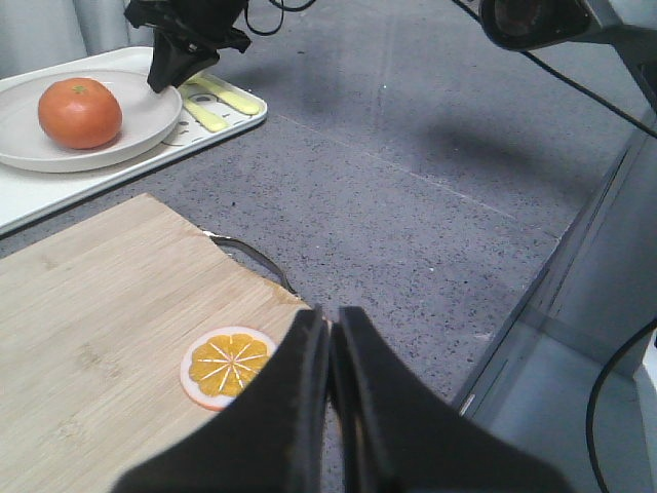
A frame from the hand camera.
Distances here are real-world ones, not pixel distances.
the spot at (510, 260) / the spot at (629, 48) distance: 18 cm
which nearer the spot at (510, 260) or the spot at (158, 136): the spot at (510, 260)
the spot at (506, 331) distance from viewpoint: 37 cm
